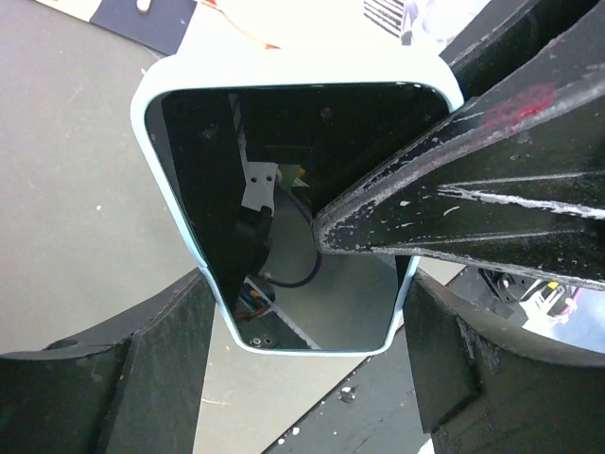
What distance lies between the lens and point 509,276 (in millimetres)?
501

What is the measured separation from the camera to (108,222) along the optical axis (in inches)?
13.94

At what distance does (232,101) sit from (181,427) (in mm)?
89

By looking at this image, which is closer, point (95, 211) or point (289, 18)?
point (95, 211)

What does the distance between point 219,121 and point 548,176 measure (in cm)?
7.1

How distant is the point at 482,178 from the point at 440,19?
0.548m

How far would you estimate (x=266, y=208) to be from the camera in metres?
0.114

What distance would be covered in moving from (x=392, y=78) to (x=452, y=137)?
0.017 m

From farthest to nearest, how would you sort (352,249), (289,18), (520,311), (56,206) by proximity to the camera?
1. (520,311)
2. (289,18)
3. (56,206)
4. (352,249)

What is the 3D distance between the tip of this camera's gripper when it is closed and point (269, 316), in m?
0.026

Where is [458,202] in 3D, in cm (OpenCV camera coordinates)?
(3.3, -0.5, 8.0)

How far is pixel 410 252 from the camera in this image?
9.3 cm

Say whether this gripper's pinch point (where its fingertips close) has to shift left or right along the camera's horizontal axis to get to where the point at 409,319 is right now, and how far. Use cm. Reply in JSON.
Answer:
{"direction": "right", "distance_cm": 3.6}

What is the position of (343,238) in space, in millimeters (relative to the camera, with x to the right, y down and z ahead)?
(9, 3, 95)

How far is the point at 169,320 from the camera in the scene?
0.312 feet

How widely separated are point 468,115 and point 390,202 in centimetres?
2.4

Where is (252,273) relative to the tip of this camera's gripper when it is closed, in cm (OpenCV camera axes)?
(-2.1, -0.2, -1.1)

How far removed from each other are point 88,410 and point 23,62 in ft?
1.413

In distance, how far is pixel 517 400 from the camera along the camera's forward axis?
0.063m

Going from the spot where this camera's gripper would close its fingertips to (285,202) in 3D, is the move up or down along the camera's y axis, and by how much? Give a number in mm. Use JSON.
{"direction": "up", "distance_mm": 27}

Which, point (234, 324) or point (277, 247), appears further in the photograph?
point (234, 324)

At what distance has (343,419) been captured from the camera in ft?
1.270

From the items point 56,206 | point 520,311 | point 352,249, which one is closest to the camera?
point 352,249

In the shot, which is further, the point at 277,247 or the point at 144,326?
the point at 277,247

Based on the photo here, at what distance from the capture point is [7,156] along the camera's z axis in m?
0.336

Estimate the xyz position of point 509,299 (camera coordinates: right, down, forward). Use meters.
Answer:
(0.275, 0.098, 0.499)

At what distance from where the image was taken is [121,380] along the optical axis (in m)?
0.071
